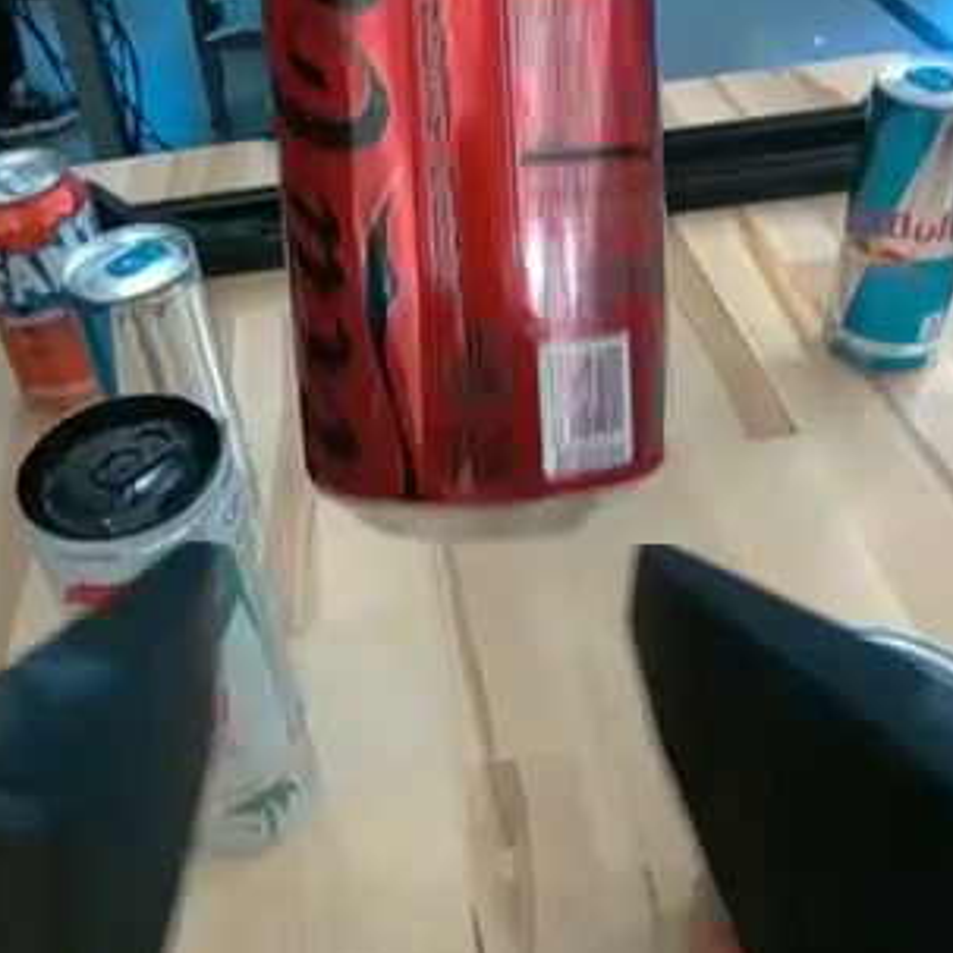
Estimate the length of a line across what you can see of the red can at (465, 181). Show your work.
True span ≈ 5.7 cm
Edges: (280, 189), (661, 173)
Span in pixels = √((661 - 280)² + (189 - 173)²) = 381 px
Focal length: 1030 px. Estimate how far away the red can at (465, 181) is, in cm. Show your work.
Distance = focal length × true span / span in pixels = 1030 × 5.7 / 381 = 15.4 cm
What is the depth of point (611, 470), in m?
0.152
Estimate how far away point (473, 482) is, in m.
0.153
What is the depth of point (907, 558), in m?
0.400
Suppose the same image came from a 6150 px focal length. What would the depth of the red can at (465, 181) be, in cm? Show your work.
Distance = focal length × true span / span in pixels = 6150 × 5.7 / 381 = 92.0 cm
